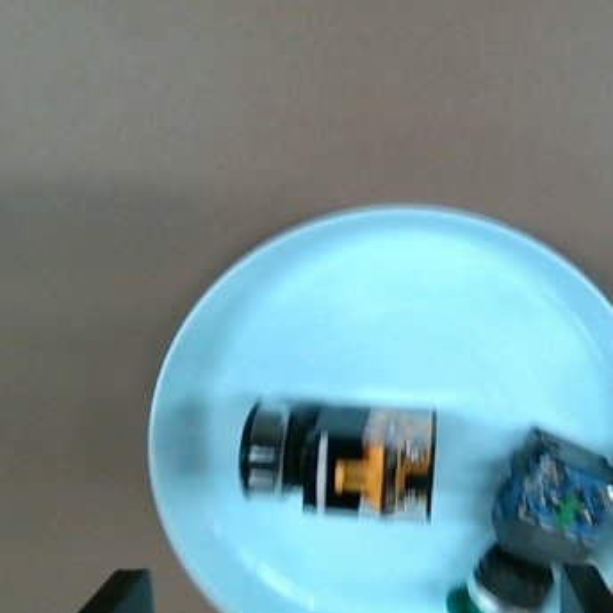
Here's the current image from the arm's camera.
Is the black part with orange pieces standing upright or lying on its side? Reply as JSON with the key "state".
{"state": "lying on its side"}
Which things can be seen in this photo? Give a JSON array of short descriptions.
["pale blue plate", "black part with orange pieces", "dark and blue part with a green cap", "brown surface", "dark gripper fingers"]
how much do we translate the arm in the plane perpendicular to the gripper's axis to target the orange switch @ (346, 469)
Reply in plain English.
Lining up the fingers on the orange switch @ (346, 469) means moving them 0.9 centimeters left and 0.6 centimeters up.
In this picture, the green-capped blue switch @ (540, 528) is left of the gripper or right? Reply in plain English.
From the hand's current position, the green-capped blue switch @ (540, 528) is to the right.
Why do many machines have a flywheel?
A flywheel stores rotational energy and helps keep the machine's speed steady.
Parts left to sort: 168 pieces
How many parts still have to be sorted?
168 pieces
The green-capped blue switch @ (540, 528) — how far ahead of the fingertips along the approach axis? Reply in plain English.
The along-axis distance from the fingertips to the green-capped blue switch @ (540, 528) works out to 7.7 centimeters.
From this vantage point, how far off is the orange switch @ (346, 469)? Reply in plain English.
Measured from the camera, the orange switch @ (346, 469) is 23.2 centimeters away.
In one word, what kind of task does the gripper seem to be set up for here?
Picking
